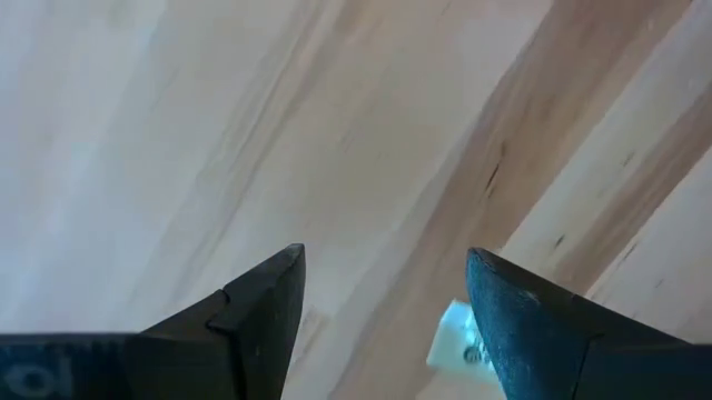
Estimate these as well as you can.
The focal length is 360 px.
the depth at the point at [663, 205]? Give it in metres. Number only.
0.154
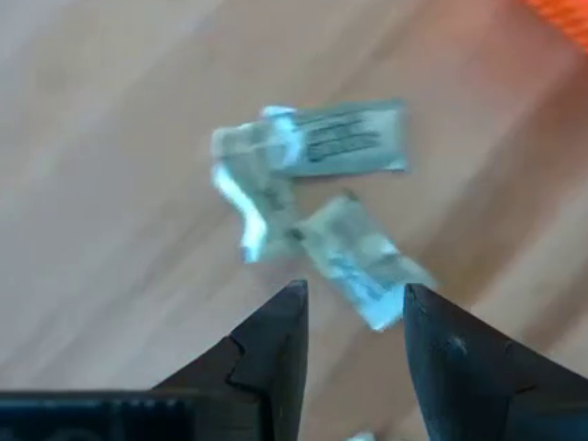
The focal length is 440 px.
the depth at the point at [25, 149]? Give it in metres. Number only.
0.197
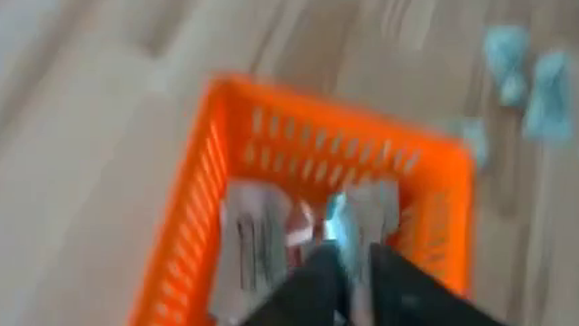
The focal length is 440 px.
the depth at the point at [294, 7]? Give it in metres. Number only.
0.266
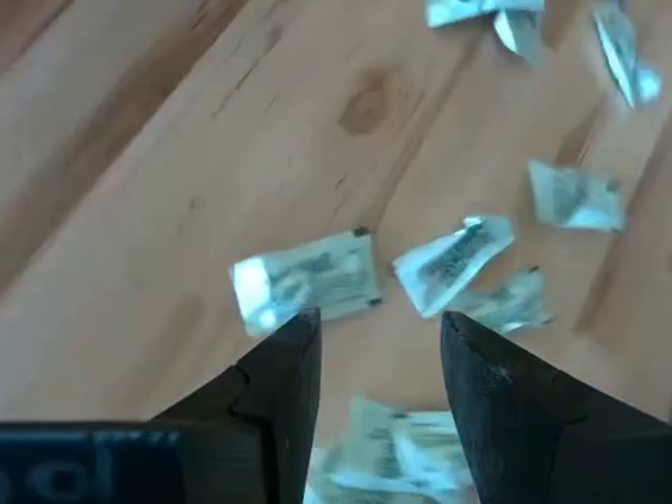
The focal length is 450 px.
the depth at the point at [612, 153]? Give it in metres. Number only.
0.254
